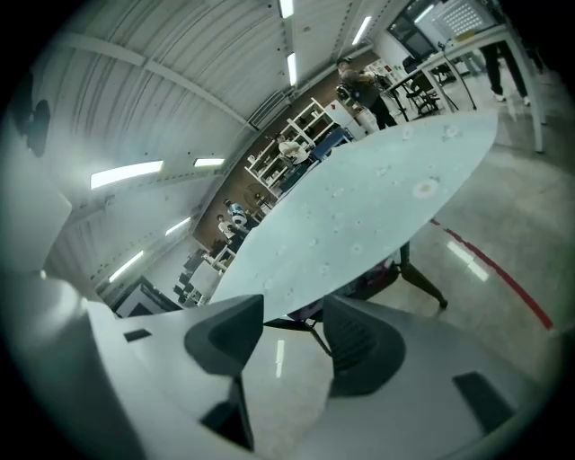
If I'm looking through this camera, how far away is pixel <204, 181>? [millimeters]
4176 millimeters
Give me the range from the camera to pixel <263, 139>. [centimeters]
415.6 centimeters
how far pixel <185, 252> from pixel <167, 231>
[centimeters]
199.5 centimeters
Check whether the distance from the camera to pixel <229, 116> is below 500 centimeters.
yes
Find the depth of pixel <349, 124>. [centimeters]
336.9 centimeters
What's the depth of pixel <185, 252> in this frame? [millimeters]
5001 millimeters
